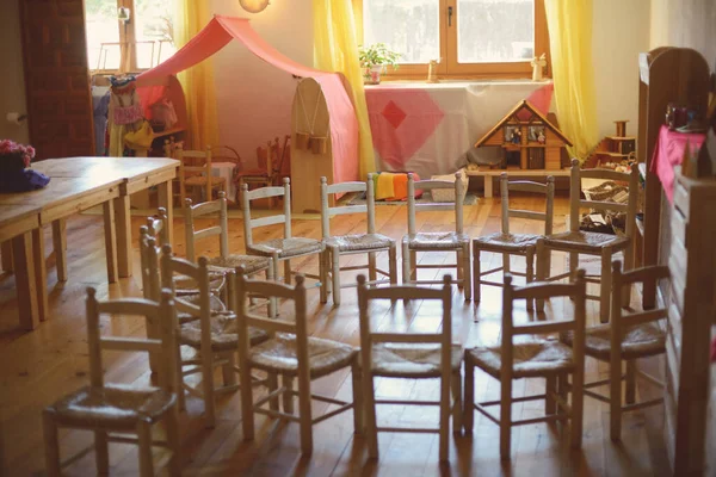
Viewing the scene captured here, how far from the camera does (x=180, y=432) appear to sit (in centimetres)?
372

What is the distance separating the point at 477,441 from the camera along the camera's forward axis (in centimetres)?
359

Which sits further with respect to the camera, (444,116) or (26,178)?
(444,116)

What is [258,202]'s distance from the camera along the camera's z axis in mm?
8555

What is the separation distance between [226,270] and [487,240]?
144cm

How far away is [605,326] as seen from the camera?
373 cm

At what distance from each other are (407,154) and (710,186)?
19.7ft

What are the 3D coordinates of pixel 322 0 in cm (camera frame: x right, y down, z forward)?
(-31, -207, 852)

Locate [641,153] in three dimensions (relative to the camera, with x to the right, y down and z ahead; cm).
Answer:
(153, -46, 530)

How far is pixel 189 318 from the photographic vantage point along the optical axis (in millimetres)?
4012

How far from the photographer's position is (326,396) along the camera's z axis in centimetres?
407

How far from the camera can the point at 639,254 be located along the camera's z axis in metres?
5.50

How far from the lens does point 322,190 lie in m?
5.46

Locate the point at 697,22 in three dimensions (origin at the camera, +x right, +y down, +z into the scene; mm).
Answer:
(1579, -1007, 4559)

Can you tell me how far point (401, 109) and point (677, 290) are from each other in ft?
19.0

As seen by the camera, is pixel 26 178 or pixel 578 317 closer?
pixel 578 317

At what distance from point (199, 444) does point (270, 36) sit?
612 cm

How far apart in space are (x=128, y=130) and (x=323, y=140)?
69.6 inches

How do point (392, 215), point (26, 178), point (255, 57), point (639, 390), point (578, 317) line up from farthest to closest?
point (255, 57)
point (392, 215)
point (26, 178)
point (639, 390)
point (578, 317)

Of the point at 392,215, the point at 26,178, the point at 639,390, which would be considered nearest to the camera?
the point at 639,390

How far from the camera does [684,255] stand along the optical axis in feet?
10.2

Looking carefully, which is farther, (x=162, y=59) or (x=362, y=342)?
(x=162, y=59)

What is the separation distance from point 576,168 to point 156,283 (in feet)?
8.13
